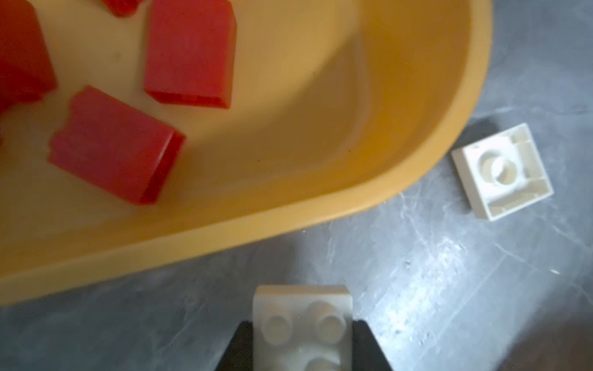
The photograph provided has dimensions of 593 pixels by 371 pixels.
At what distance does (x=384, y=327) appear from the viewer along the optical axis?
12.8 cm

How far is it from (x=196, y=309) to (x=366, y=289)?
0.074 m

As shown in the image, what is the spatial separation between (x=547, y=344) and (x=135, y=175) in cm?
18.7

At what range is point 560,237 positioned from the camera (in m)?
0.130

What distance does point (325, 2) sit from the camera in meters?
0.130

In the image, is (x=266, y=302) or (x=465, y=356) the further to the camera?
(x=465, y=356)

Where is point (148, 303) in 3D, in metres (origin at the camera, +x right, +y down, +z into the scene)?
(-0.062, 0.046, 0.127)

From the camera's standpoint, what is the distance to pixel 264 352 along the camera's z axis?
83mm

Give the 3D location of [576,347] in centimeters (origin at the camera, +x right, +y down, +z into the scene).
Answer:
(12.7, 6.8, 12.8)

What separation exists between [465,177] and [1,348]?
205 millimetres

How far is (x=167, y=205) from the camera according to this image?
0.405ft

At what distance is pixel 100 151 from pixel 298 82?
82 millimetres

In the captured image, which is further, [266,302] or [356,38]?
[356,38]

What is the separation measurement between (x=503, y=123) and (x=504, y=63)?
28 mm

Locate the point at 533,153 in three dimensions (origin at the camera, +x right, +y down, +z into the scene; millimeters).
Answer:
(100, -13, 117)

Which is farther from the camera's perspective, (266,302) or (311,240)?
(311,240)

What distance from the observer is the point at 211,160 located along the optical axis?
0.415ft

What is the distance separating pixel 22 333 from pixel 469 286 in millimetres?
191

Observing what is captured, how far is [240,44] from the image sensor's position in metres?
0.130

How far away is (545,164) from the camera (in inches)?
5.18

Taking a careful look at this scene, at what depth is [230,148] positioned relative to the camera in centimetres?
12.7
